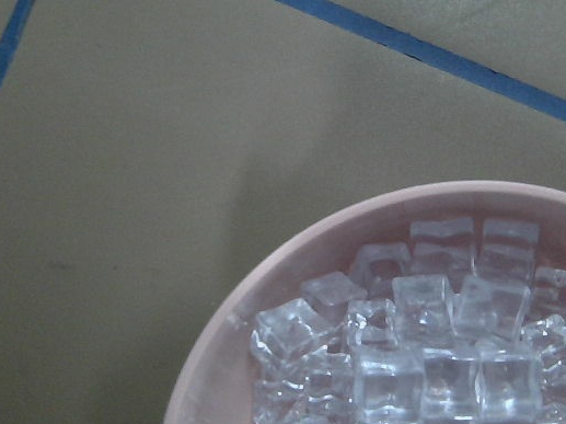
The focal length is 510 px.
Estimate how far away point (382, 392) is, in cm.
19.6
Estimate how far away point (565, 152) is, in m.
0.25
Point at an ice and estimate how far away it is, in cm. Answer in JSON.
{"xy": [424, 298], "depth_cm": 19.4}
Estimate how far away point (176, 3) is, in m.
0.26
